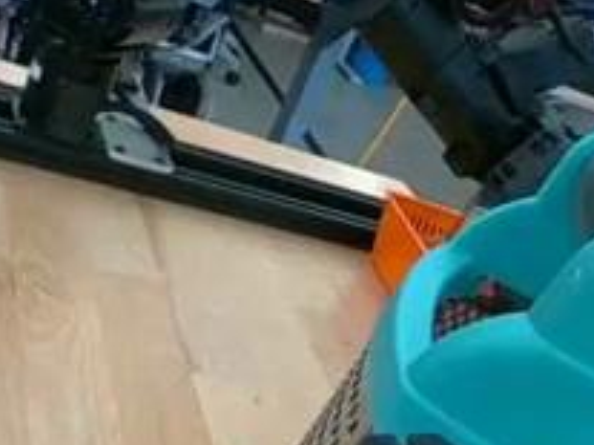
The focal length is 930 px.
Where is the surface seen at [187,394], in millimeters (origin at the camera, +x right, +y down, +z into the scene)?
(-58, 93, 494)

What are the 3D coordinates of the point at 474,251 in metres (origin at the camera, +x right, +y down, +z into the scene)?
(0.054, 0.009, 0.284)

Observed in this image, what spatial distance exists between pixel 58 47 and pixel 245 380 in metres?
0.260

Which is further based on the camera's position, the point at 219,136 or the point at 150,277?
the point at 219,136

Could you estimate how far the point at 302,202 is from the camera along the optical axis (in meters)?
0.760

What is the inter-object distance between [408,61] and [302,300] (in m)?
0.186

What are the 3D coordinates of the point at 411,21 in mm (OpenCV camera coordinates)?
(66, -113, 542)

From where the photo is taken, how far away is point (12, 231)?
566mm

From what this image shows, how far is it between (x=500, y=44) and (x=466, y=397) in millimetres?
405

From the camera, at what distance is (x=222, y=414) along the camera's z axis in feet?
1.608

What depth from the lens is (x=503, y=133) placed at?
1.819 ft

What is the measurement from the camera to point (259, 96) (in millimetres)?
3716

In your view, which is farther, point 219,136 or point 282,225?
point 219,136

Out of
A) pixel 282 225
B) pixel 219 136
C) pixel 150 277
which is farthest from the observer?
pixel 219 136

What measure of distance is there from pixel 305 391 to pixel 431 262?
290 millimetres

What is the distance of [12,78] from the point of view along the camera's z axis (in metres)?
0.748

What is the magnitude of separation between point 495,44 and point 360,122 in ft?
11.763

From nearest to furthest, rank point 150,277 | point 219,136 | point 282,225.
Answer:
point 150,277 → point 282,225 → point 219,136

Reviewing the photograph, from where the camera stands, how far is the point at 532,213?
0.904ft

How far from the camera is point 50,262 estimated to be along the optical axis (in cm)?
55.3

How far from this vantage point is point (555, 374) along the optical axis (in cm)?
18.6

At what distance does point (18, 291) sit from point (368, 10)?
0.254 metres
